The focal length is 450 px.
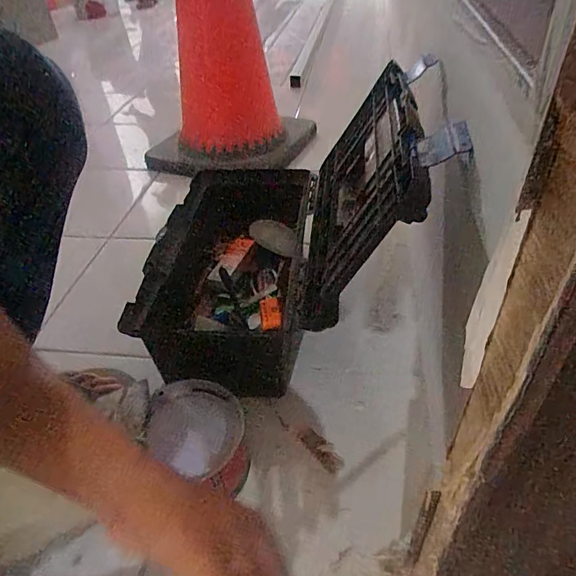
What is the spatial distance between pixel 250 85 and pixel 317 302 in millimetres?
760

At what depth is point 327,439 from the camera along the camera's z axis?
0.546 meters

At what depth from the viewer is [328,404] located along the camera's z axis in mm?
583

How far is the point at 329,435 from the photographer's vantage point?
1.804 ft

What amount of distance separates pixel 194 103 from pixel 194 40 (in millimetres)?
150

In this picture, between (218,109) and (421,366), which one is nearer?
(421,366)

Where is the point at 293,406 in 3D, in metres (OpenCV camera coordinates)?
(0.008, 0.155, 0.585)

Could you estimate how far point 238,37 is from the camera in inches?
38.49

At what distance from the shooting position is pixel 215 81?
1078 mm

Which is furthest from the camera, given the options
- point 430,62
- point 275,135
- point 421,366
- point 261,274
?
point 275,135

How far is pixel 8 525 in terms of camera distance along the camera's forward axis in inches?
18.90

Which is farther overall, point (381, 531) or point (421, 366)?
point (421, 366)

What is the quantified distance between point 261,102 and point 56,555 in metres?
0.962

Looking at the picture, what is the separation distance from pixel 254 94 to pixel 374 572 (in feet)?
3.231

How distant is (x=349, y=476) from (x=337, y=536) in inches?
2.54

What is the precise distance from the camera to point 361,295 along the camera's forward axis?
2.283 feet

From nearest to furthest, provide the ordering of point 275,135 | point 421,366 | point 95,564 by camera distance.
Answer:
point 95,564
point 421,366
point 275,135

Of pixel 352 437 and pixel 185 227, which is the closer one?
pixel 352 437

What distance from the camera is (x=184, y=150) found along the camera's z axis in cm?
108.2

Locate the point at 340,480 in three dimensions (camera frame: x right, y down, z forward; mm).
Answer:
(59, 218, 508)

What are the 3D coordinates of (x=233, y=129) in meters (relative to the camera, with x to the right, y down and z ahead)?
(-0.140, -0.408, 1.154)

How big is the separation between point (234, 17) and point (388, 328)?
2.420 feet

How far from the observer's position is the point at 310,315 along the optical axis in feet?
1.623
